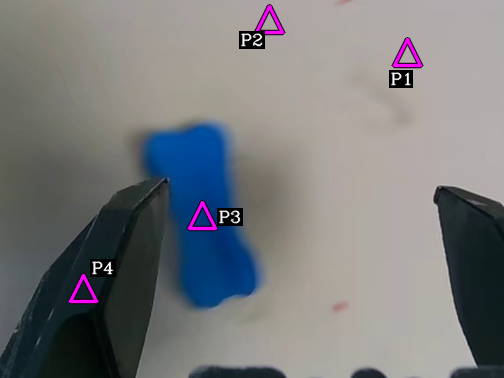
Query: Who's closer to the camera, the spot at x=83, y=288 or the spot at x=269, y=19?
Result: spot at x=83, y=288
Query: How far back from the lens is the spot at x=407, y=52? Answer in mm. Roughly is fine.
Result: 206
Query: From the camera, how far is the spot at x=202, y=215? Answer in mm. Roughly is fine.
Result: 182
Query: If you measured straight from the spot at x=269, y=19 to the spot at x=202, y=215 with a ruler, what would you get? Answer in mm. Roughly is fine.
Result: 91
